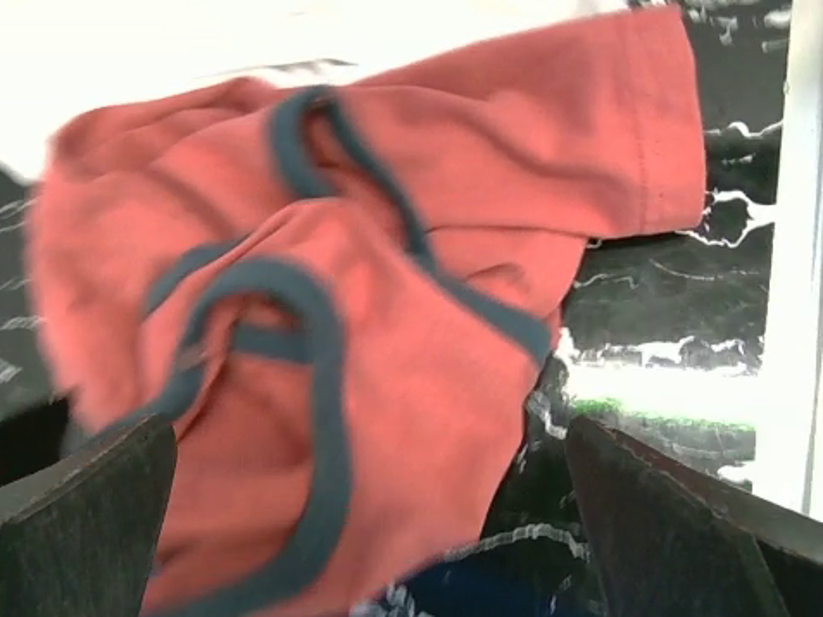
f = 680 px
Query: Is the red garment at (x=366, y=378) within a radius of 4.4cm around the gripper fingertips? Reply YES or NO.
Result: NO
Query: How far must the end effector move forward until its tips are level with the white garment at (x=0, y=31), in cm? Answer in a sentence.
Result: Moving straight along its axis, the tool tip reaches the level of the white garment at (x=0, y=31) after 24.5cm.
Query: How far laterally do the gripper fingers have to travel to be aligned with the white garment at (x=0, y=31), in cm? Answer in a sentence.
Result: I need to move sideways to line up with the white garment at (x=0, y=31), and the move is 18.7cm left.
